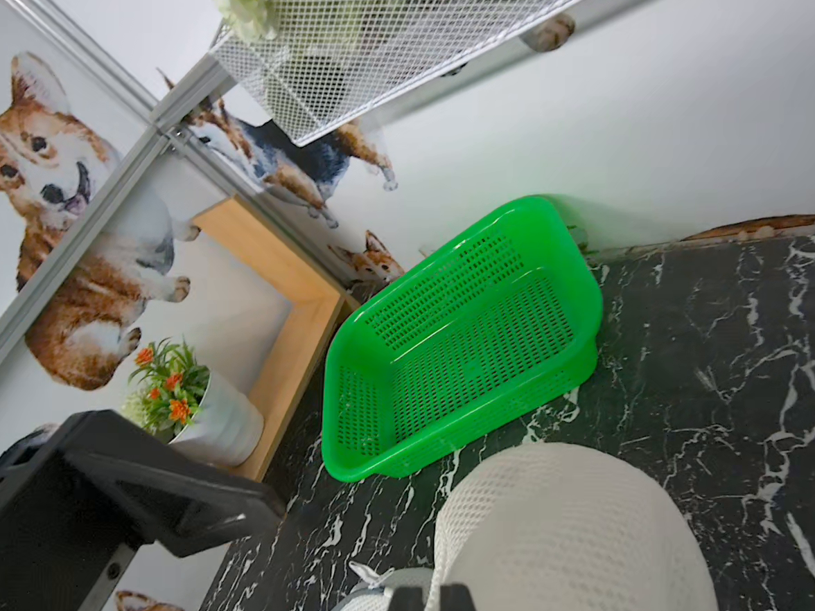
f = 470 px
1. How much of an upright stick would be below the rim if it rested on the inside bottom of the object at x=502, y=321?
9.3 centimeters
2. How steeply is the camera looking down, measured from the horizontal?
33 deg
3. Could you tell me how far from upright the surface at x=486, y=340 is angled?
88 deg
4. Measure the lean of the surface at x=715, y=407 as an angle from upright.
90 deg
